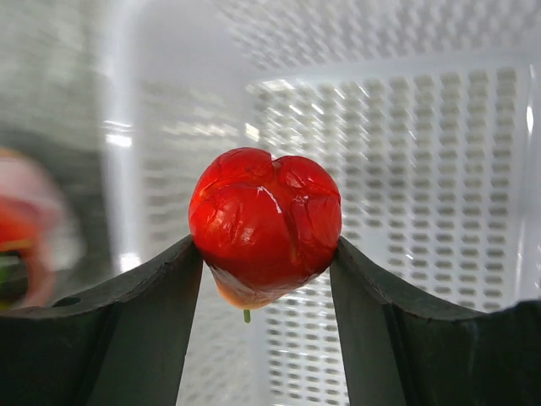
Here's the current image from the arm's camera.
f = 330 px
Tell me how far into the scene the orange-red tomato near (264,222) sits, measured from the camera.
11.2 centimetres
Which of the two, point (399,285) or point (387,32), is further from the camera?
point (387,32)
distance from camera to point (48,19)?
30.2 centimetres
